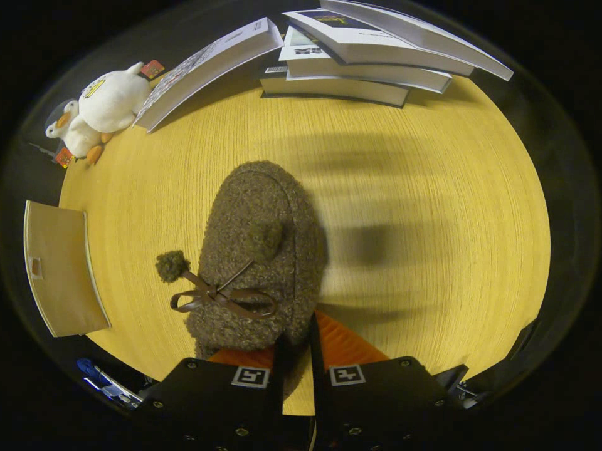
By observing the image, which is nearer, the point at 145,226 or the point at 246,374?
the point at 246,374

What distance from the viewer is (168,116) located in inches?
9.07

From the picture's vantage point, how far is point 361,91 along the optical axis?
169 mm

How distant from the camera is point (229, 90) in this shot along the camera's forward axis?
0.727 ft

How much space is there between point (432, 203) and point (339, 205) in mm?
91

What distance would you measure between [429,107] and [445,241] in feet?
0.681

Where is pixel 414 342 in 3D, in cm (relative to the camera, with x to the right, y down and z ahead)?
(10.7, 12.5, 13.4)

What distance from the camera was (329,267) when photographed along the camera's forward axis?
159 millimetres

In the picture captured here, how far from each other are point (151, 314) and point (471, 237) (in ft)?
1.209

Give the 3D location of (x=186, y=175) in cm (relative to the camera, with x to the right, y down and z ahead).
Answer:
(-12.8, -6.6, 19.4)

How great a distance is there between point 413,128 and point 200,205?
252 mm

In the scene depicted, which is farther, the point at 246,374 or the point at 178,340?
the point at 178,340

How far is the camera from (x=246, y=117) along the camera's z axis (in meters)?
0.203

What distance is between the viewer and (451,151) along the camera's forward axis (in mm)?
167

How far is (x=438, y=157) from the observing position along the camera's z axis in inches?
6.59

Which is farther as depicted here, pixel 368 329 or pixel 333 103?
pixel 333 103

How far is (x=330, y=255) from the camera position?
161mm
